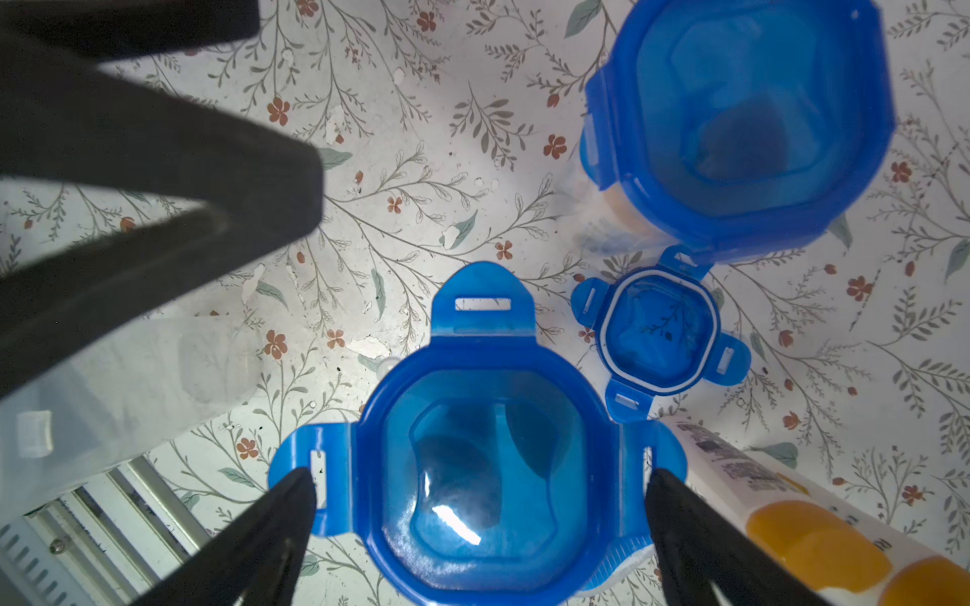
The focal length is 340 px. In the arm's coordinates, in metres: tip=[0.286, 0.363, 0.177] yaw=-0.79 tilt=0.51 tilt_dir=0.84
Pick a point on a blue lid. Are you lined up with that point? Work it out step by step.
Blue lid: pixel (651, 316)
Going straight down, the gripper lands at: (484, 474)
Gap right in the picture: about 0.117 m
Gap up in the picture: about 0.044 m
Picture right, in the arm's axes = (cos(yaw), sin(yaw)) = (cos(-0.79), sin(-0.79)) = (0.704, -0.710)
Picture up, in the arm's axes = (-sin(yaw), cos(yaw)) = (0.710, 0.704)
Move = gap right * picture right + gap up * picture up = 0.117 * (0.704, -0.710) + 0.044 * (0.710, 0.704) = (0.114, -0.052) m
New position = tip + move = (0.286, 0.363) + (0.114, -0.052) = (0.400, 0.311) m
Length of the move = sqrt(0.114^2 + (-0.052)^2) = 0.125 m
Lined up (within 0.02 m)? 0.125 >= 0.02, so no
